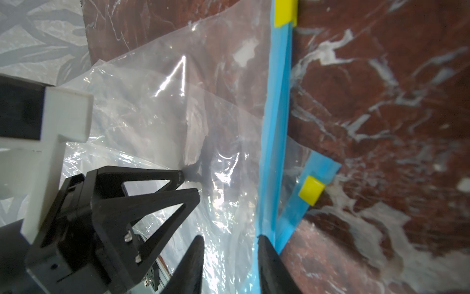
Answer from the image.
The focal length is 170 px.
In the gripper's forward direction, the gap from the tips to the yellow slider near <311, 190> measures 1.0cm.
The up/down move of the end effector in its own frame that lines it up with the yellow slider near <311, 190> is 2.7cm up.
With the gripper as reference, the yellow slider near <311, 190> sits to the right.
